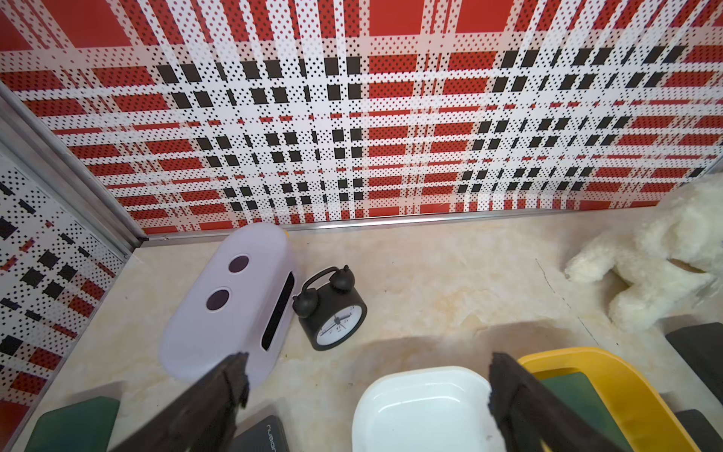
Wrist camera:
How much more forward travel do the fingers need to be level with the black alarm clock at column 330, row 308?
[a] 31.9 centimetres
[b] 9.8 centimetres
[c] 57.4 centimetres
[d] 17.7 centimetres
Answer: d
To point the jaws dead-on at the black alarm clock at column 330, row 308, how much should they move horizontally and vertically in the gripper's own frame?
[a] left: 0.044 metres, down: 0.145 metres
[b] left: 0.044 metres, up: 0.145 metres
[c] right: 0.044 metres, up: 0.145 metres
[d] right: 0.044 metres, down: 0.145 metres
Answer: a
